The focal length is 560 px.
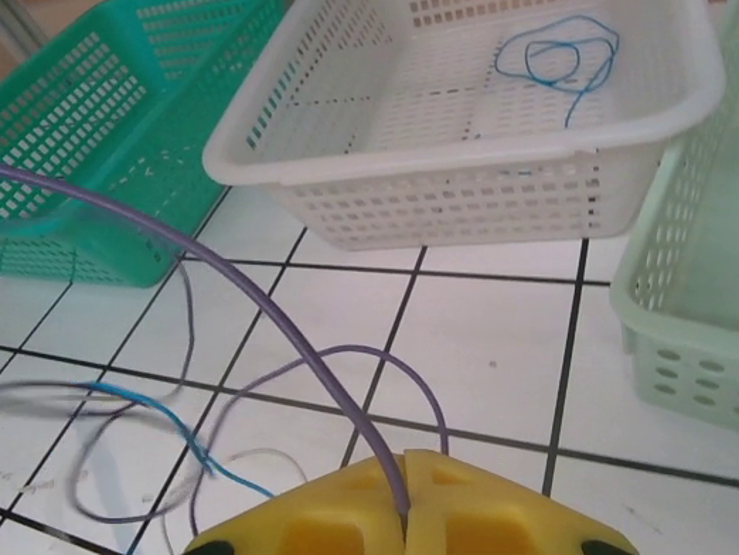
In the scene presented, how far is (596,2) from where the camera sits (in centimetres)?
46.9

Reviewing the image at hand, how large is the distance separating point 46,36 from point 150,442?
0.71m

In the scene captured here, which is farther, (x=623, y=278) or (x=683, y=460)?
(x=683, y=460)

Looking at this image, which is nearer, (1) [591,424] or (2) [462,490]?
(2) [462,490]

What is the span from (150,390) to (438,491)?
329 mm

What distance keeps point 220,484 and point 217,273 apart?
0.542ft

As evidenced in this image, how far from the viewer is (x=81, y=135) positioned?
0.58m

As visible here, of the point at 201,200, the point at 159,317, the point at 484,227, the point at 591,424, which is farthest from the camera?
the point at 201,200

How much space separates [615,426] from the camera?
252 mm

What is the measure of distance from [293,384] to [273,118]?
17.1cm

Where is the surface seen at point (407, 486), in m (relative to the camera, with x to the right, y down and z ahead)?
(0.005, 0.029, 0.076)

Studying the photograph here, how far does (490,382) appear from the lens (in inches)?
11.30

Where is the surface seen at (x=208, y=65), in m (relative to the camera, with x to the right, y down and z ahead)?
(-0.120, -0.158, 0.421)

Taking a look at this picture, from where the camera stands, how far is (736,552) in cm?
20.6

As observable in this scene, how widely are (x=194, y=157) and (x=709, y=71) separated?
34.8 centimetres

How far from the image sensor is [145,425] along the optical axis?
346 mm

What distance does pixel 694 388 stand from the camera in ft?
0.72

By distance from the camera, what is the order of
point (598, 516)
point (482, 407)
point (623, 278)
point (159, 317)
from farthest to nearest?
1. point (159, 317)
2. point (482, 407)
3. point (598, 516)
4. point (623, 278)

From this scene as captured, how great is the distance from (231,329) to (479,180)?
194 mm

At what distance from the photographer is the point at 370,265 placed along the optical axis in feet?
1.22

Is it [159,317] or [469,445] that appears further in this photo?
[159,317]

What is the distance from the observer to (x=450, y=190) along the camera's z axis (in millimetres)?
291

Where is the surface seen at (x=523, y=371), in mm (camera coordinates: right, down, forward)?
(79, 48, 285)
